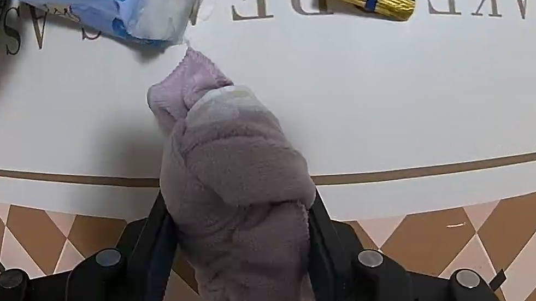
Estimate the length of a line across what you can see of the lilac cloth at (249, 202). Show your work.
Actual size ≈ 4.2 cm
Edge pixels: (178, 227), (311, 181)
Apparent size = sqrt((311 - 178)^2 + (227 - 181)^2) = 141 px
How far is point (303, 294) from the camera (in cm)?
9.3
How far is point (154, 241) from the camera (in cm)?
8.3
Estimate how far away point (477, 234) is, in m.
0.16
